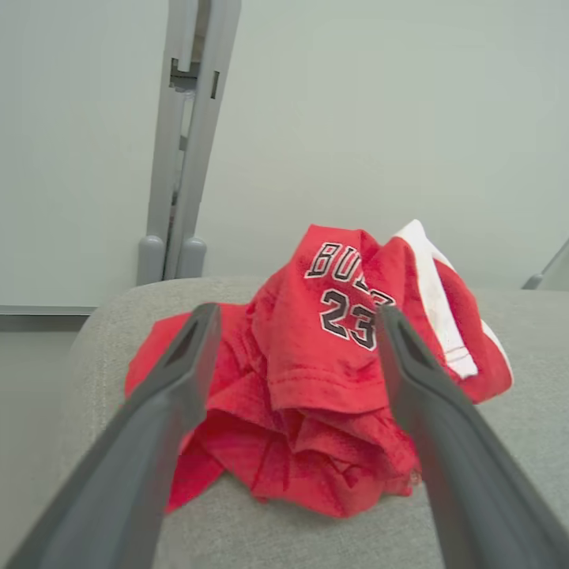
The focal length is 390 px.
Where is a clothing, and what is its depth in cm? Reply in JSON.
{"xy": [299, 431], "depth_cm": 22.6}
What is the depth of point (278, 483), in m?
0.223
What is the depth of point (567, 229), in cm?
97.0
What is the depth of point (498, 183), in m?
0.798
